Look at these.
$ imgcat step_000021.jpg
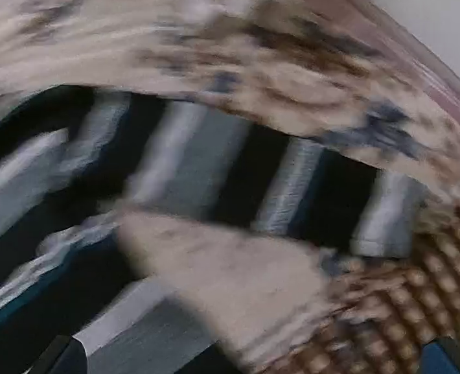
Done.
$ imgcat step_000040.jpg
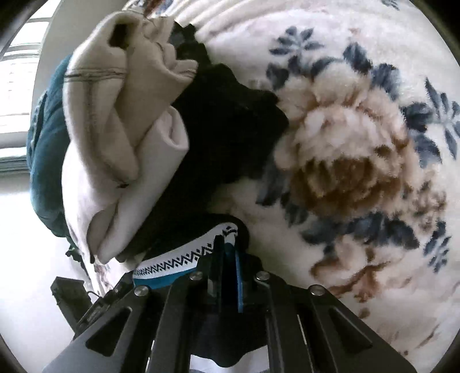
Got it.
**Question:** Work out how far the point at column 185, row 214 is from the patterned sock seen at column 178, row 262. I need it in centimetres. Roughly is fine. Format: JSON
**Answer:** {"estimate_cm": 4}

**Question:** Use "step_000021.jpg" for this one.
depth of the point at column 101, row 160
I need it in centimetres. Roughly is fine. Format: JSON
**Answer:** {"estimate_cm": 48}

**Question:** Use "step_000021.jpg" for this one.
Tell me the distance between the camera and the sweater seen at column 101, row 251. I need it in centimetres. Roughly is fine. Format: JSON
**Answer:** {"estimate_cm": 44}

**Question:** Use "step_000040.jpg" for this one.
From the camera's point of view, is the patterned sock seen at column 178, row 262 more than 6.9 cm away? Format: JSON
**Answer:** {"estimate": true}

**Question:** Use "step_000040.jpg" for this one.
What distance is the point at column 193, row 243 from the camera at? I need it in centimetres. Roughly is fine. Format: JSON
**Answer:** {"estimate_cm": 12}

